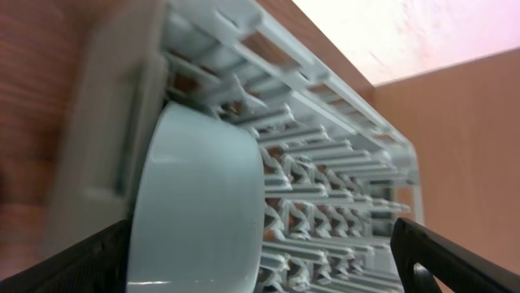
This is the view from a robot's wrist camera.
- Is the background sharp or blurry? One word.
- Blurry
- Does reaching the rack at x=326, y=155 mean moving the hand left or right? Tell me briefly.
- Right for the rack at x=326, y=155.
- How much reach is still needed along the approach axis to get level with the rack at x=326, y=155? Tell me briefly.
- 0.245 meters forward.
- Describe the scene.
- A pale plastic basket or rack with a lattice-patterned side runs diagonally through the view, with a smooth, rounded, pale grey-green object against it. Dark gripper fingers show at the lower corners. The blurry background has brown surfaces and a pale area at the upper right.
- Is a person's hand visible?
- No, none is visible.
